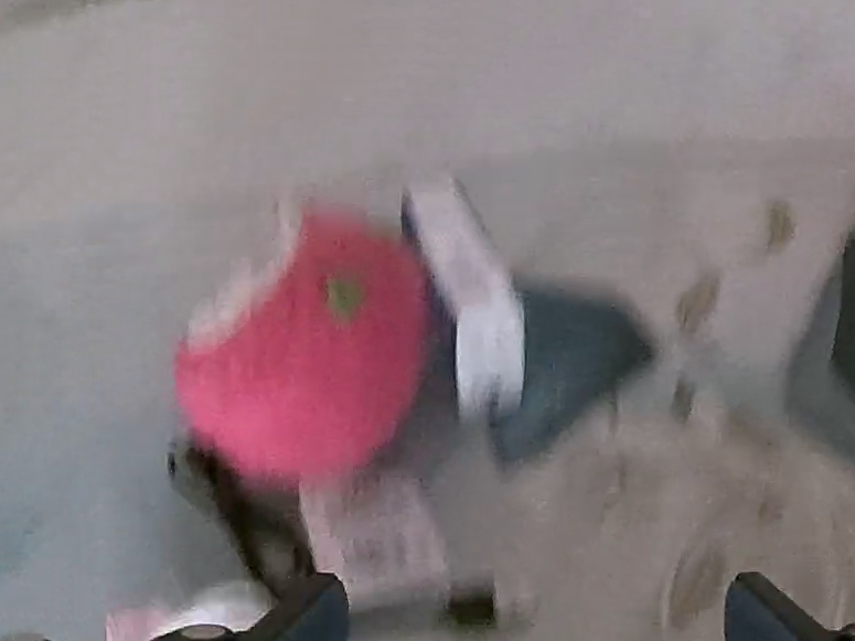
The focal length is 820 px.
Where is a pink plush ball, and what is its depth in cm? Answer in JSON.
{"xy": [303, 385], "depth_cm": 24.6}
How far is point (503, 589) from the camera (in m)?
0.266
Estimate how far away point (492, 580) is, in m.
0.272
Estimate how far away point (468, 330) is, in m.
0.279
